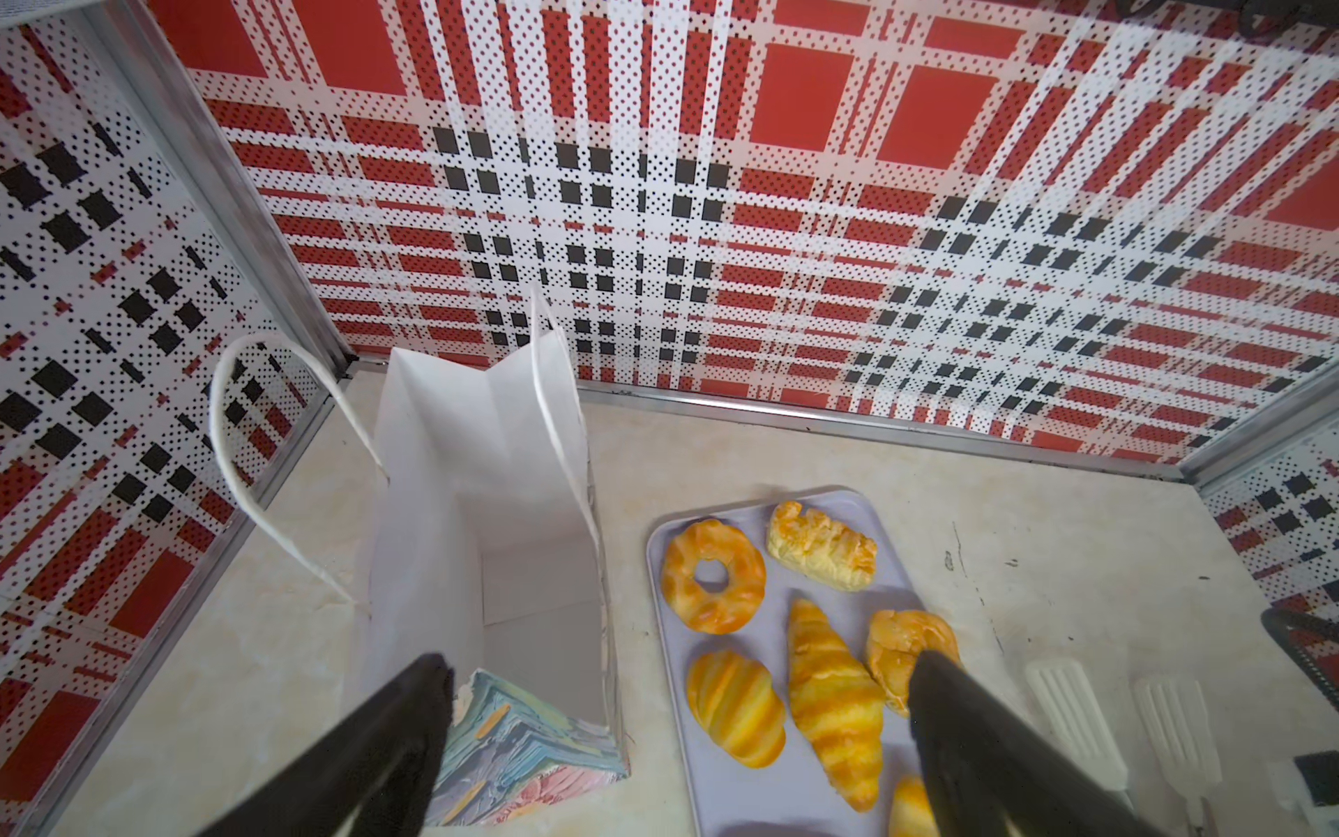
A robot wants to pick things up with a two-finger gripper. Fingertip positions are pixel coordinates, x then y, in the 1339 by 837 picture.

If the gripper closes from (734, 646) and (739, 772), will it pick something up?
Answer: Yes

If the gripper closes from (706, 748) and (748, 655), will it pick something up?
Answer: Yes

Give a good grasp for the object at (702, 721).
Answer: [[713, 761], [755, 653]]

